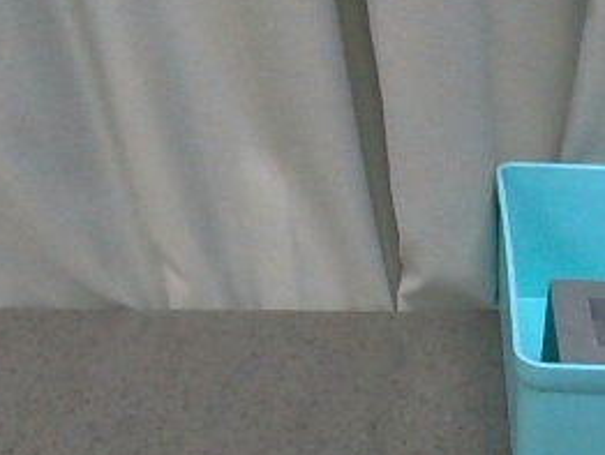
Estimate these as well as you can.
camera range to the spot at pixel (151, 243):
654 mm.
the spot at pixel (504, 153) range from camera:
607 mm.
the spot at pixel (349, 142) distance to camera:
595 mm.
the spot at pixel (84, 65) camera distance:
609 mm.
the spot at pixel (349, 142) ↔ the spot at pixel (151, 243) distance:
158 mm.
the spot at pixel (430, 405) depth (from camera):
546 mm.
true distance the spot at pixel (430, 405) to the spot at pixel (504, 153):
176 mm.
